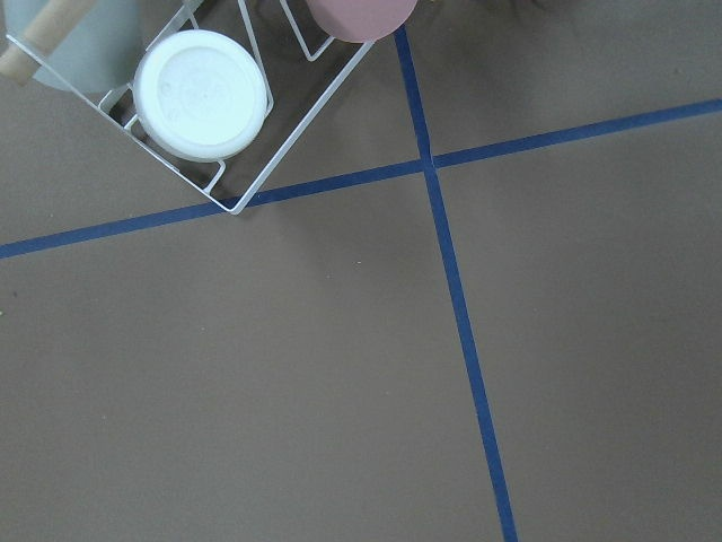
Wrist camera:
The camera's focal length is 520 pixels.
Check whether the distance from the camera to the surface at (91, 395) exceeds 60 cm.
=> no
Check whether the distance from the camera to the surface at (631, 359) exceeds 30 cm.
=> yes
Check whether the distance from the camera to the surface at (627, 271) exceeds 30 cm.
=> yes
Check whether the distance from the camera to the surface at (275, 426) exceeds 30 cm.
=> yes
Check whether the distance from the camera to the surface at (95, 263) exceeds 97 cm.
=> no
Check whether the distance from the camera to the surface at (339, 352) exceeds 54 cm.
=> no
